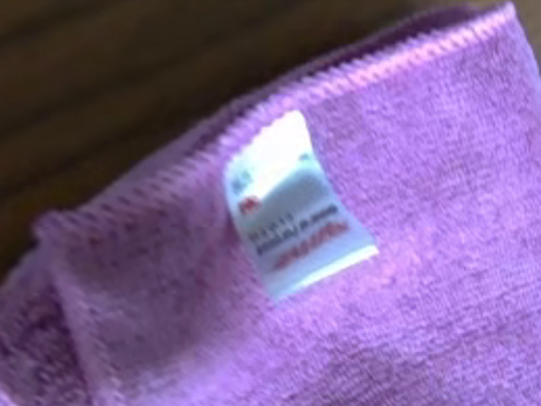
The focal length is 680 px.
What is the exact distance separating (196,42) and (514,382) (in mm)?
116

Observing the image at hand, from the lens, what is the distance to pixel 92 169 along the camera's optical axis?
17.2cm

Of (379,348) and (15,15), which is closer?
(379,348)

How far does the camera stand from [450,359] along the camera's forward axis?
0.148 meters

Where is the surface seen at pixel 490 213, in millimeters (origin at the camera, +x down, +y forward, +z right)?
(2, 148, 50)

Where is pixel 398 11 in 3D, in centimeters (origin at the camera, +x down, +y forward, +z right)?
(-5.6, 20.0, 3.8)

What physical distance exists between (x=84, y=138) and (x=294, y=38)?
6.0 centimetres

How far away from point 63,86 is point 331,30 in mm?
71

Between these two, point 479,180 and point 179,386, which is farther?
point 479,180

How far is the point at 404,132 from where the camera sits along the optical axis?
0.462ft

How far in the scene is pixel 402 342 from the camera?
14.6 cm

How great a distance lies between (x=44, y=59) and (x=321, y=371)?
96 millimetres

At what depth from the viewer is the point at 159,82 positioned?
178 mm

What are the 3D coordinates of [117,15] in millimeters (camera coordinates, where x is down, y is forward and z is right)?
(-44, 176, -35)

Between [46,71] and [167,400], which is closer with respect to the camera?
[167,400]

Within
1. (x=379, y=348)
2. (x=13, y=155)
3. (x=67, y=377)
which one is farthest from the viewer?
(x=13, y=155)

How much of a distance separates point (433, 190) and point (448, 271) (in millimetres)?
19

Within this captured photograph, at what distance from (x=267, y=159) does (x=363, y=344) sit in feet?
0.147

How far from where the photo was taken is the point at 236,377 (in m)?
0.131

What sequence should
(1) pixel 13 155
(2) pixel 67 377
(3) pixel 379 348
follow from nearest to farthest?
(2) pixel 67 377
(3) pixel 379 348
(1) pixel 13 155

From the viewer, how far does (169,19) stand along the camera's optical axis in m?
0.179

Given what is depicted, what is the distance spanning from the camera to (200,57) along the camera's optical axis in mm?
181

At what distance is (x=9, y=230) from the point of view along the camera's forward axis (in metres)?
0.165
